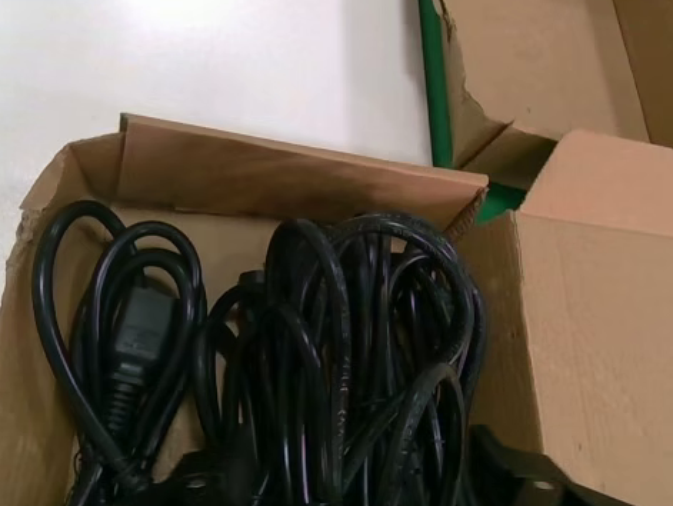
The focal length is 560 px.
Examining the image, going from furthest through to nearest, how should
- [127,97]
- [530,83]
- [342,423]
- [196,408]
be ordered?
[530,83]
[127,97]
[196,408]
[342,423]

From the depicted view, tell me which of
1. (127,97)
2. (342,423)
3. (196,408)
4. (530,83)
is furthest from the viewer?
(530,83)

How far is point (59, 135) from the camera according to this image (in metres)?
0.269

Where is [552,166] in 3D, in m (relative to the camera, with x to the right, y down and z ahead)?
(0.110, -0.044, 0.287)

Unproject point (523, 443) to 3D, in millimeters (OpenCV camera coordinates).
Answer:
(82, 83, 248)

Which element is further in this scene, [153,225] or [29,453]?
[153,225]

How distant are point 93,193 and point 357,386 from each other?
14.4 cm

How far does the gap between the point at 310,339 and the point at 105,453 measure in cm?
8.3

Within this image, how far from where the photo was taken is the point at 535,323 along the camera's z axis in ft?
0.860

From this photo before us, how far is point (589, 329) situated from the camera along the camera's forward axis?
27.2 centimetres

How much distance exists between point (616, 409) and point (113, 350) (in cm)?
22.2

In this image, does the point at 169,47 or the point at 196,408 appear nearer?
the point at 196,408

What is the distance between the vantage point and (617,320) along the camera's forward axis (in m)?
0.279

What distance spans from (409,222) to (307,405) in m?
0.087

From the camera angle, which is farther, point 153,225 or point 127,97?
point 127,97

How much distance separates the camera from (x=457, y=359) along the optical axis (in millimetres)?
229

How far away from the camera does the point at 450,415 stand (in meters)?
0.205

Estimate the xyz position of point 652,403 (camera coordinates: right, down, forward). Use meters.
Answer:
(0.149, 0.071, 0.269)

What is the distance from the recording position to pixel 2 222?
0.246 m

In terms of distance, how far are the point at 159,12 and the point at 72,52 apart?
0.057 m

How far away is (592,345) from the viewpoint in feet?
0.882

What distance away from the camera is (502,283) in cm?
27.6
